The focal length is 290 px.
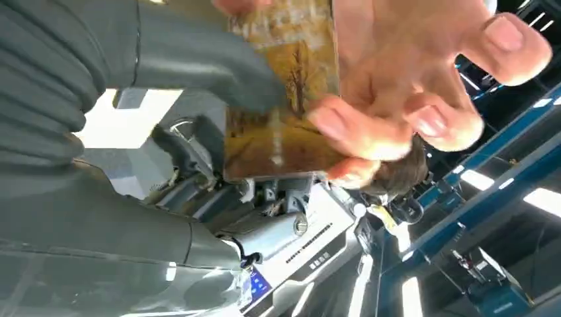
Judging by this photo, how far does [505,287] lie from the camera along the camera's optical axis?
1716 mm

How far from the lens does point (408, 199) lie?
2.039m

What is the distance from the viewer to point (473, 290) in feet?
6.052

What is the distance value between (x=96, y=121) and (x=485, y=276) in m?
2.234

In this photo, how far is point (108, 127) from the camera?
559mm

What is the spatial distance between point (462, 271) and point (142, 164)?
2.131 m

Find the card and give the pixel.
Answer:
(284, 99)

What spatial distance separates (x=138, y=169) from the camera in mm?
1553

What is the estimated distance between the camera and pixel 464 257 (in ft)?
6.220

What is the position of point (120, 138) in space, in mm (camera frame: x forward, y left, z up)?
(611, 345, 48)

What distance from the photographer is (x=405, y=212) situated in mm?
2030

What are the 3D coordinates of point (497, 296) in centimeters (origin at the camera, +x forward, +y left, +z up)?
(172.0, -131.8, -82.5)

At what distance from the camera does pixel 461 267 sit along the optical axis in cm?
190.8
